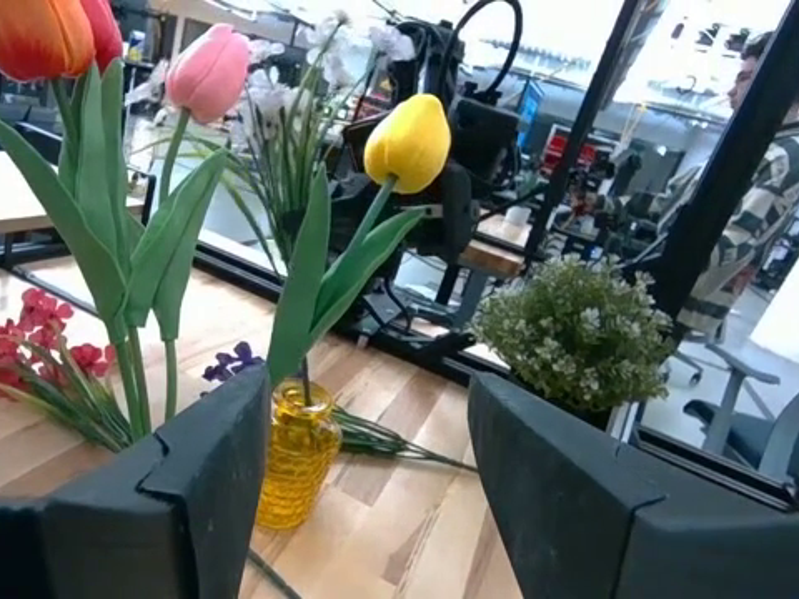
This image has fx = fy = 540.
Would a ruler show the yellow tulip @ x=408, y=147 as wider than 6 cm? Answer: no
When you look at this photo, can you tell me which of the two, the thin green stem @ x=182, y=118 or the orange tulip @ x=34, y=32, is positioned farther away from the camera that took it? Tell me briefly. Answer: The thin green stem is the more distant one.
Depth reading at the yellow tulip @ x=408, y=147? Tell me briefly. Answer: Estimated at 21.3 cm.
